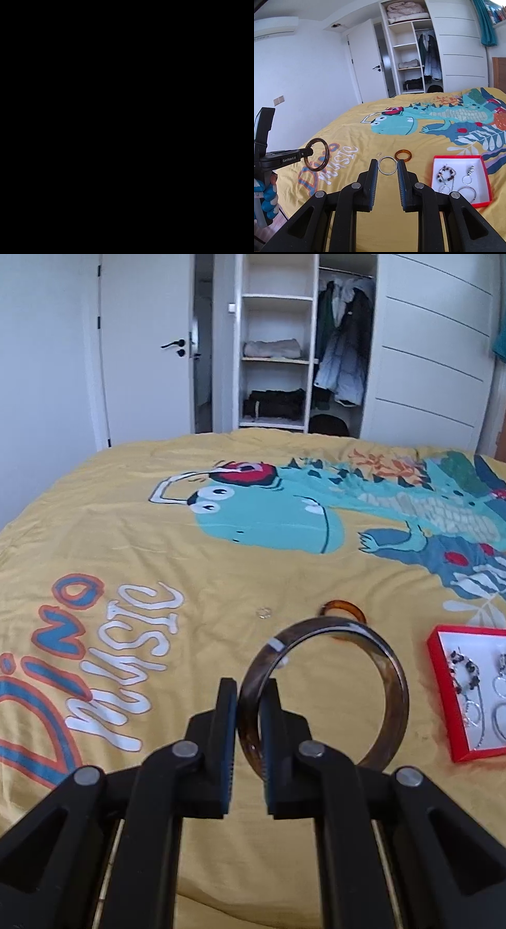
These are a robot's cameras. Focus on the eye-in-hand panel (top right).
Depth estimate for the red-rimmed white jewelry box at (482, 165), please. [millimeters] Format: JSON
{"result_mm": 304}

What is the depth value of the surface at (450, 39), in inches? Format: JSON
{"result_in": 42.2}

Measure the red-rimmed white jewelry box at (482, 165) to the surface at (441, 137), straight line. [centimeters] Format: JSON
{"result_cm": 26.1}

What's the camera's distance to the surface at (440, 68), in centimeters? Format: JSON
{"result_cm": 136.0}

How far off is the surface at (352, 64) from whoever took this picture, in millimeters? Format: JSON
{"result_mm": 2347}

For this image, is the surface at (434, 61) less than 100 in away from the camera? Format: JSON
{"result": true}

